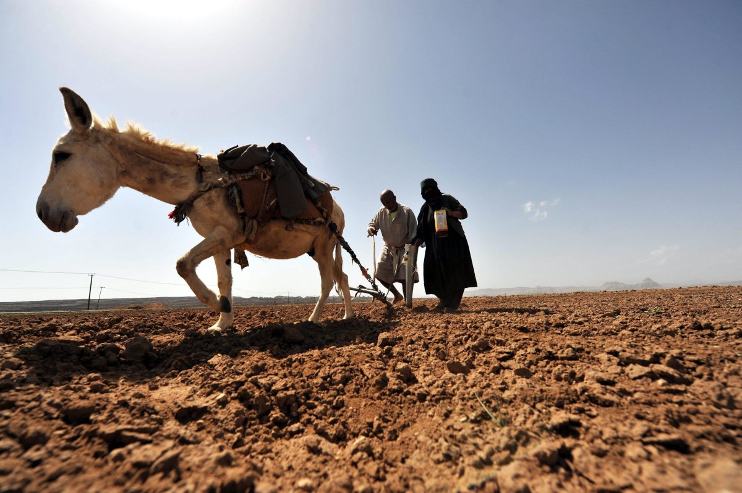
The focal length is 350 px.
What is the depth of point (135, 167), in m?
2.387
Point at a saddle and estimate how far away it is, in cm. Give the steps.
Location: (273, 190)
Endpoints: (216, 158), (328, 219)
Apparent size = sqrt((328 - 216)^2 + (219 - 158)^2) = 128 px
Real size ≈ 95.4 cm
Distance = focal length * real size / apparent size = 350 * 95.4 / 128 = 260.9 cm
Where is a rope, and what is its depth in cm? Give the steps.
Location: (357, 262)
Endpoints: (329, 222), (389, 307)
Apparent size = sqrt((389 - 329)^2 + (307 - 222)^2) = 104 px
Real size ≈ 96.7 cm
Distance = focal length * real size / apparent size = 350 * 96.7 / 104 = 325.4 cm
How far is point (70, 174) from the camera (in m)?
2.170
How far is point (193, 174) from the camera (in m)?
2.494
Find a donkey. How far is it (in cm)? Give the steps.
Location: (174, 183)
Endpoints: (56, 145), (348, 288)
Apparent size = sqrt((348 - 56)^2 + (288 - 145)^2) = 325 px
Real size ≈ 220.5 cm
Distance = focal length * real size / apparent size = 350 * 220.5 / 325 = 237.5 cm
